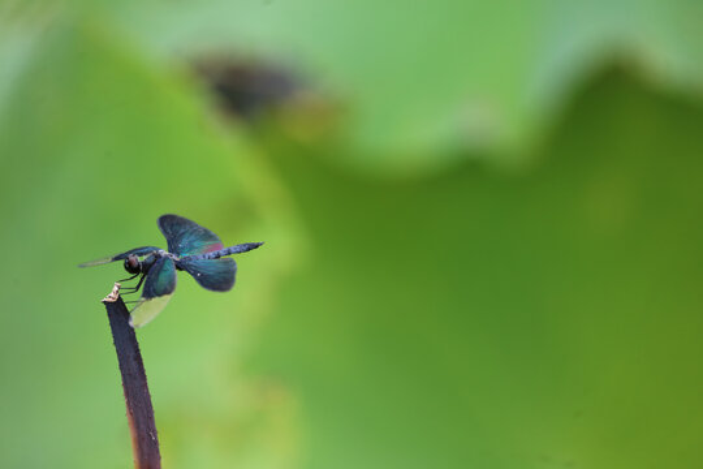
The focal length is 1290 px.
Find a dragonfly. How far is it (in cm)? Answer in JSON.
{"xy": [173, 259], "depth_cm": 35.2}
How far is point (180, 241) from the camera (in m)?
0.360
